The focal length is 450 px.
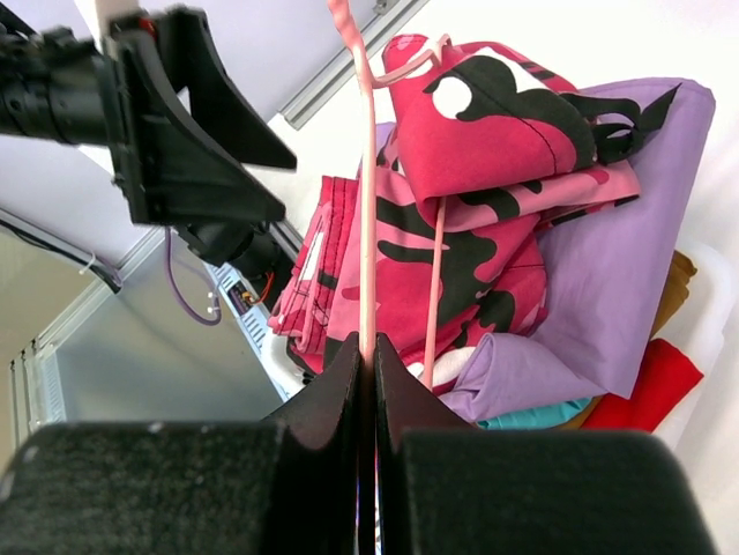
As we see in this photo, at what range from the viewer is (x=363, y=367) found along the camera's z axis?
11.4 cm

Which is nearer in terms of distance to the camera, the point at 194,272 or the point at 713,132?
the point at 713,132

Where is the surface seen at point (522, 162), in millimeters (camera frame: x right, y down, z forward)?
(78, -62, 237)

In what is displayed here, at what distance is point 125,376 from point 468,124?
2.297 feet

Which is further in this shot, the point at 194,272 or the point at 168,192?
the point at 194,272

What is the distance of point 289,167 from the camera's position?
347 mm

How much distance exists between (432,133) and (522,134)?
0.047 metres

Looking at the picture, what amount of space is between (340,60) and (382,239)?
642 mm

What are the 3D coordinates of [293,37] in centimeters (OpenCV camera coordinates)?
(-14.7, -44.2, 81.6)

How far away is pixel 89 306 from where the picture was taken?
86.2 cm

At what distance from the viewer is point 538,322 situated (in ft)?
1.045

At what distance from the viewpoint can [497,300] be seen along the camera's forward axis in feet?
0.977

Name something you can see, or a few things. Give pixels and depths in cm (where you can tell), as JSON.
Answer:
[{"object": "mustard-brown garment", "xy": [676, 278]}, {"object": "red garment", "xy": [647, 387], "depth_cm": 28.9}, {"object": "lilac garment", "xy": [624, 266], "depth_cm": 27.5}, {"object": "pink hanger", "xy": [367, 174]}, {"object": "teal garment", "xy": [525, 413], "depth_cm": 27.3}]

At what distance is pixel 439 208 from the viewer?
10.12 inches

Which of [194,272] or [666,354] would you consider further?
[194,272]

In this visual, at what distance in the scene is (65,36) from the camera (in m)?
0.249

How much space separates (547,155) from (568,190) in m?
0.030

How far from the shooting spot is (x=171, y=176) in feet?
0.848
